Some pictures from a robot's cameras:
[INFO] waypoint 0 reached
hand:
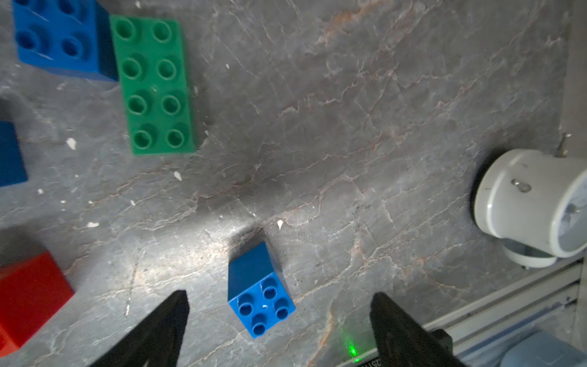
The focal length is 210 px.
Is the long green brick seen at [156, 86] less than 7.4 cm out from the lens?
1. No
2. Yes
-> 1. No
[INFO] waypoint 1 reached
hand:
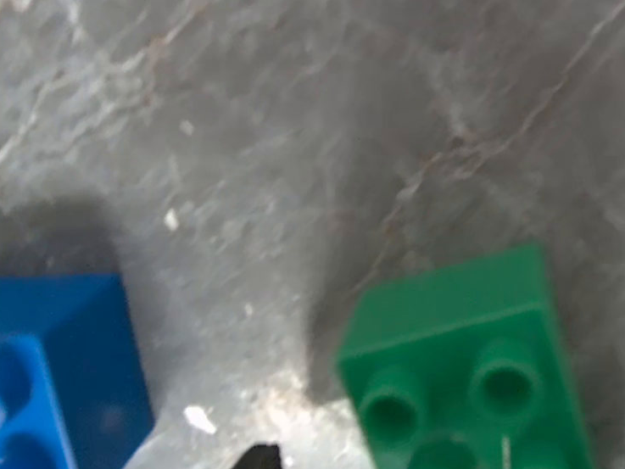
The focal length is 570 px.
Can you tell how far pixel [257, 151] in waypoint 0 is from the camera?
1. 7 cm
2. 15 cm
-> 2. 15 cm
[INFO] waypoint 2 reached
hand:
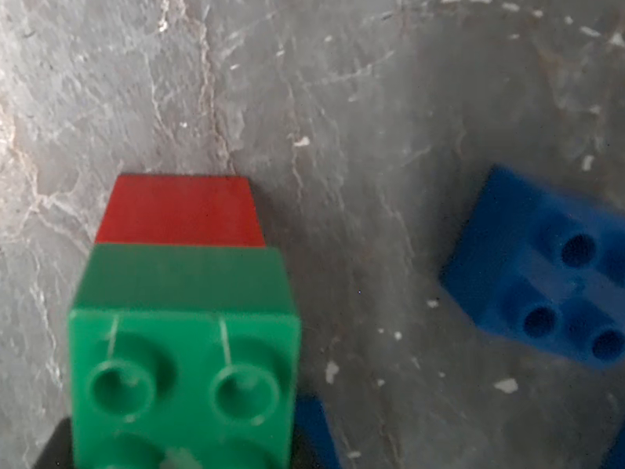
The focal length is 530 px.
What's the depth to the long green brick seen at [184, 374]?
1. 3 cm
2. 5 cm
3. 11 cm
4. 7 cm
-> 4. 7 cm
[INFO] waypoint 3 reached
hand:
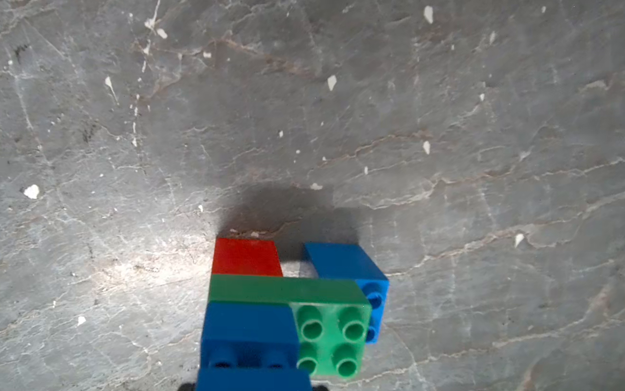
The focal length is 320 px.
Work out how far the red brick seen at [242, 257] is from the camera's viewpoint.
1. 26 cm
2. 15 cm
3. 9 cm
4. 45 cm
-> 2. 15 cm
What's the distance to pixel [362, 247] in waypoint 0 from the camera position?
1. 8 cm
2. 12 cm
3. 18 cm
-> 3. 18 cm
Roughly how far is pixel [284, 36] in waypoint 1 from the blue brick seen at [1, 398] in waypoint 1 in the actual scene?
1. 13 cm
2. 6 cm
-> 2. 6 cm
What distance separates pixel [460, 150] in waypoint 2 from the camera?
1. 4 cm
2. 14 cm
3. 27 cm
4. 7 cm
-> 2. 14 cm
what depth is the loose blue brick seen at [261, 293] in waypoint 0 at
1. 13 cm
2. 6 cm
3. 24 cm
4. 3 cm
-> 1. 13 cm
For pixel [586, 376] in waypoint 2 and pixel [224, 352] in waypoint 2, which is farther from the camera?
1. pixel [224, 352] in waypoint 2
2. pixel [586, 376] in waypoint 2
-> 2. pixel [586, 376] in waypoint 2
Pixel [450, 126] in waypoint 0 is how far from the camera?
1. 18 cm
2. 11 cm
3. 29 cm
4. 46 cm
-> 1. 18 cm
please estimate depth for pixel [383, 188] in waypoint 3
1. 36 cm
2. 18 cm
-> 2. 18 cm
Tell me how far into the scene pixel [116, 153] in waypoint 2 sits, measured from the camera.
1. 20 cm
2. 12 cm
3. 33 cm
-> 2. 12 cm
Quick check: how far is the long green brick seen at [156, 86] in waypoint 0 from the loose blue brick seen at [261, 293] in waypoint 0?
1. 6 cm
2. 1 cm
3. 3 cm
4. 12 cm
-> 4. 12 cm
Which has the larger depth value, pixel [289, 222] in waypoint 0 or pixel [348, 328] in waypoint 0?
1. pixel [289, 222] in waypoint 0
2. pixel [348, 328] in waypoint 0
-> 2. pixel [348, 328] in waypoint 0
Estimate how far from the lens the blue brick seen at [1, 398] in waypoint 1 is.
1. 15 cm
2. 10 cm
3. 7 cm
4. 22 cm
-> 2. 10 cm
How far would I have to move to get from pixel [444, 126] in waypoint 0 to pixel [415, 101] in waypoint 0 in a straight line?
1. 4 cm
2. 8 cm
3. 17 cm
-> 1. 4 cm
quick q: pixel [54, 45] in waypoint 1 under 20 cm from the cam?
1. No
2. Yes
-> 2. Yes
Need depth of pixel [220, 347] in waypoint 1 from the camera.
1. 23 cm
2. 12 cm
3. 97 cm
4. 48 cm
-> 2. 12 cm
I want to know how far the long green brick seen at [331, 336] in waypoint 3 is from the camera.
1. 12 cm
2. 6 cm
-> 1. 12 cm
